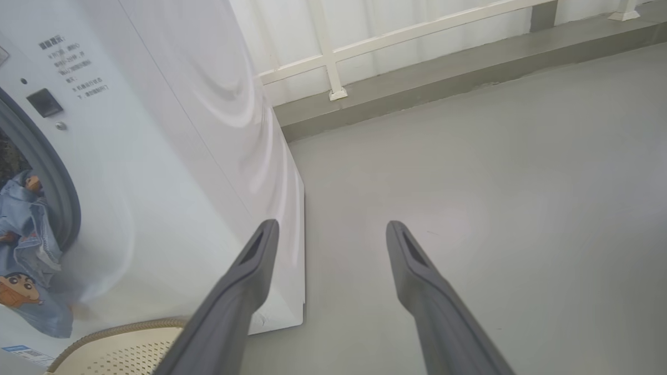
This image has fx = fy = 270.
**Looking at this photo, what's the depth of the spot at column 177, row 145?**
Roughly 25.9 centimetres.

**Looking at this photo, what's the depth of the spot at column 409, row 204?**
Roughly 68.6 centimetres.

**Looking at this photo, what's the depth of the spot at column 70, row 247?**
Roughly 34.0 centimetres.

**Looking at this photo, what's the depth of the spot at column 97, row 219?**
Roughly 31.6 centimetres.

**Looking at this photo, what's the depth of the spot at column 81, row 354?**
Roughly 41.8 centimetres.

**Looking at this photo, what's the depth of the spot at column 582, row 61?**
Roughly 103.6 centimetres.

